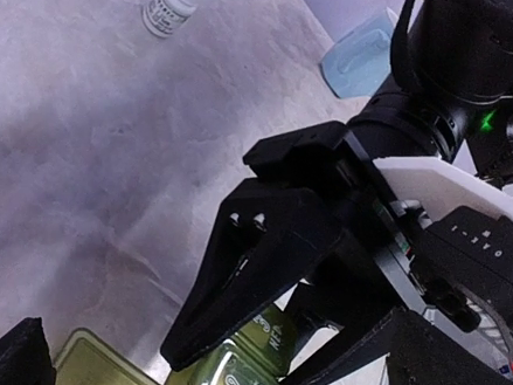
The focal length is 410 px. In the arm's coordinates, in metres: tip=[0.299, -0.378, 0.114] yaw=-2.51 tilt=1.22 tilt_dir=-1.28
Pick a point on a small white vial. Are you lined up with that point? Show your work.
Small white vial: at (174, 2)
Spot straight below the gripper: (61, 358)
Error right in the image ~ 0.023 m
Error up in the image ~ 0.228 m
Image right, in the arm's axes = (cos(yaw), sin(yaw)) = (cos(-2.51), sin(-2.51)) = (-0.807, -0.590)
Image up, in the arm's axes = (-sin(yaw), cos(yaw)) = (0.590, -0.807)
Move = error right * image right + error up * image up = 0.023 * (-0.807, -0.590) + 0.228 * (0.590, -0.807) = (0.116, -0.198) m
New position = tip + move = (0.299, -0.378) + (0.116, -0.198) = (0.415, -0.576) m
Length of the move = sqrt(0.116**2 + (-0.198)**2) = 0.229 m
Lined up (within 0.02 m)? 0.229 >= 0.02, so no
